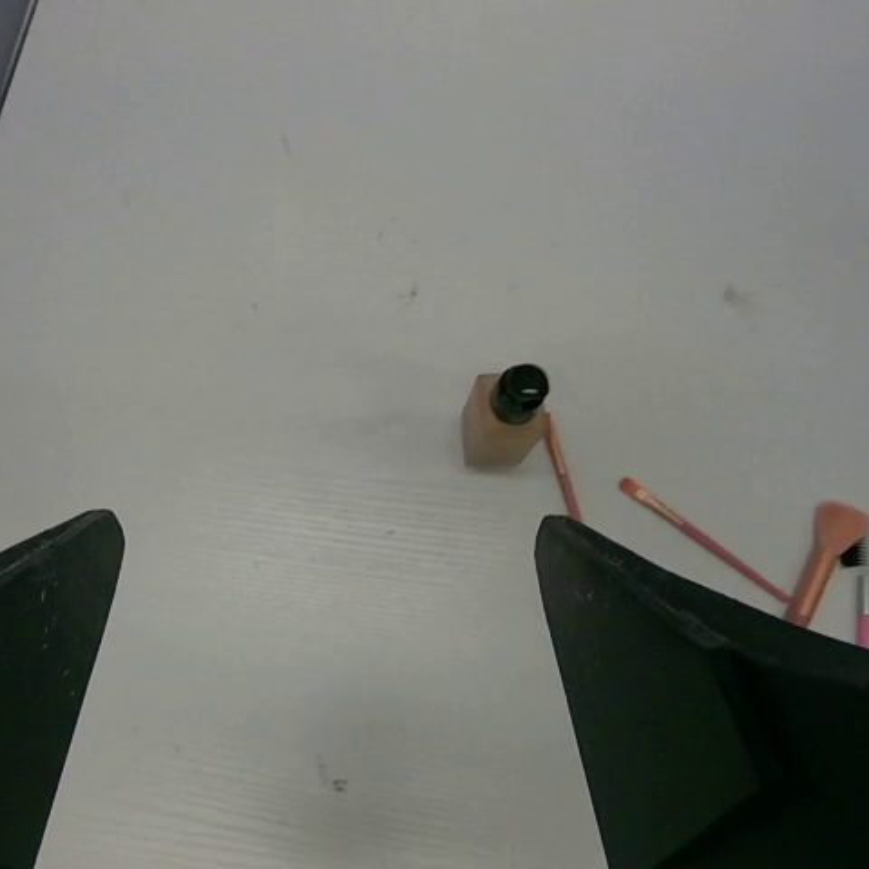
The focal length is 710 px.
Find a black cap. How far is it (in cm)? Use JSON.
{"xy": [520, 388], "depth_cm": 30.6}
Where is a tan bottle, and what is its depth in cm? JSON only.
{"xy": [504, 424], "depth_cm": 33.0}
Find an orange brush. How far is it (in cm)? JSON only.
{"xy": [839, 524], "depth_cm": 37.3}
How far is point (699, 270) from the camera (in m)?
0.423
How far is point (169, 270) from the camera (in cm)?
43.1
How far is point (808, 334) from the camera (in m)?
0.411
